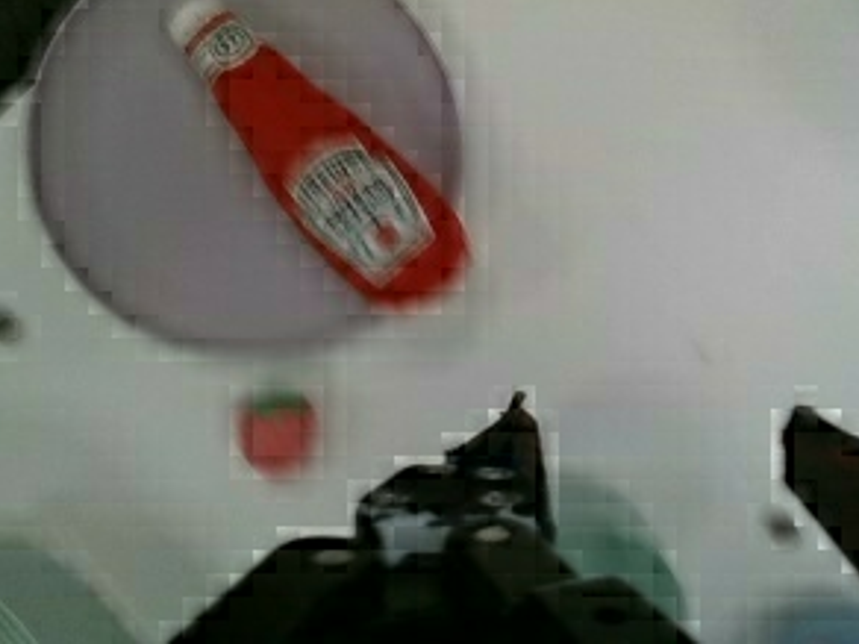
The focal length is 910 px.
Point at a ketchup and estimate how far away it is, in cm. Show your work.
Position in the image: (325, 195)
Edge pixels: (172, 15), (445, 287)
Apparent size = sqrt((445 - 172)**2 + (287 - 15)**2) = 385 px
Real size ~ 21.0 cm
Depth = focal length * real size / apparent size = 910 * 21.0 / 385 = 49.6 cm
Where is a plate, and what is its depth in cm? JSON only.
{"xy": [148, 204], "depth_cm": 50.4}
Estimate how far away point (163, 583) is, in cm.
52.0
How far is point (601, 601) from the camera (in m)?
0.09
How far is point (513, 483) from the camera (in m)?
0.13
